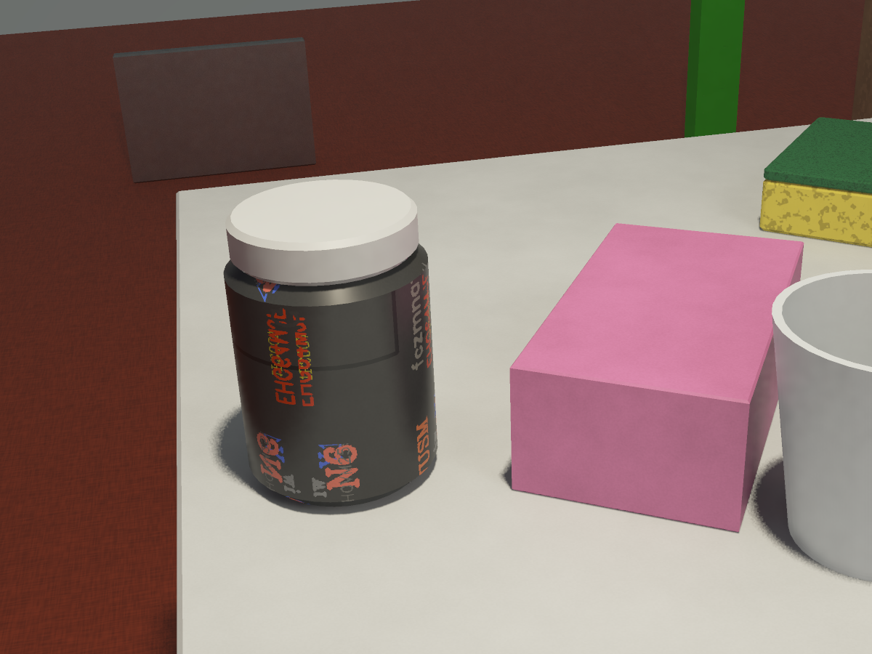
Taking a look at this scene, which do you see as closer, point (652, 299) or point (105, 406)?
point (652, 299)

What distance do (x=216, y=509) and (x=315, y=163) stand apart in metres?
2.48

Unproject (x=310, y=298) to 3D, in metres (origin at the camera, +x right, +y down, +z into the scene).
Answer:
(-0.040, -0.009, 0.375)

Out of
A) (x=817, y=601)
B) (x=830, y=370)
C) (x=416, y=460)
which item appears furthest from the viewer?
(x=416, y=460)

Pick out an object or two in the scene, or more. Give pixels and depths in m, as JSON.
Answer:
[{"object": "jar", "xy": [332, 339], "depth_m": 0.379}]

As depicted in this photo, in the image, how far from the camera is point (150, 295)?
85.70 inches

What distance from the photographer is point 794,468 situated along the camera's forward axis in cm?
36.8

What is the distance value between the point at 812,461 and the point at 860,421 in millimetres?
26

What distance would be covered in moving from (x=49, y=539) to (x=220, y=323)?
3.449 feet

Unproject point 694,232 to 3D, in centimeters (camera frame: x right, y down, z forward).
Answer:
(11.0, -4.0, 49.8)

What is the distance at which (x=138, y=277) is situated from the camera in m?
2.26

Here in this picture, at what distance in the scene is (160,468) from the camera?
1.63 meters

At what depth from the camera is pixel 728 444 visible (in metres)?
0.38

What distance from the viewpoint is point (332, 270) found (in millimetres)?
372

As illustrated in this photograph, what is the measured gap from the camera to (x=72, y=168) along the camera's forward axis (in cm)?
290.6

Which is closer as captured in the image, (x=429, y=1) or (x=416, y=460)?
(x=416, y=460)

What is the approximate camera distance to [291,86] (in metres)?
2.75
